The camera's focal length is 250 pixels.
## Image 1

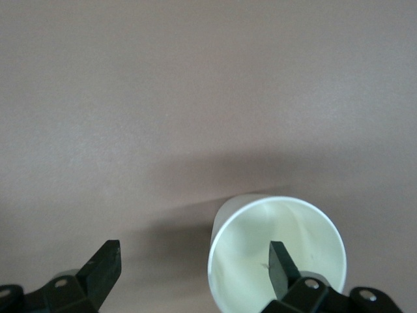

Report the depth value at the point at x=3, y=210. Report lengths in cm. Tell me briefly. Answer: The depth of the point at x=3, y=210 is 20.2cm.
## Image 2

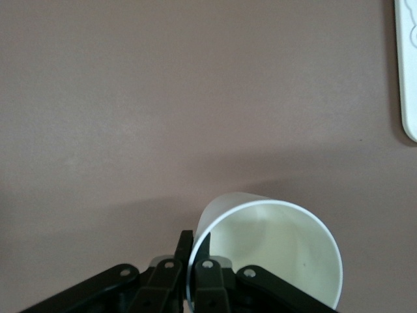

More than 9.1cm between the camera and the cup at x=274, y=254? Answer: yes
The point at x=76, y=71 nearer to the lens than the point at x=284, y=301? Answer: no
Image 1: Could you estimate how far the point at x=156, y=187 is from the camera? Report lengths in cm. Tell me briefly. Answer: The estimated depth of the point at x=156, y=187 from the camera is 21.2cm.
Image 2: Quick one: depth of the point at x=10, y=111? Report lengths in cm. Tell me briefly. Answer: The point at x=10, y=111 appears at a camera distance of 27.1cm.
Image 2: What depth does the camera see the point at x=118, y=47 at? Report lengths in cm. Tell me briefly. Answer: The estimated depth of the point at x=118, y=47 from the camera is 27.8cm.
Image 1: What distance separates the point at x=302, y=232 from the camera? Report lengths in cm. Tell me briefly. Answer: From the lens, the point at x=302, y=232 is about 17.9cm away.
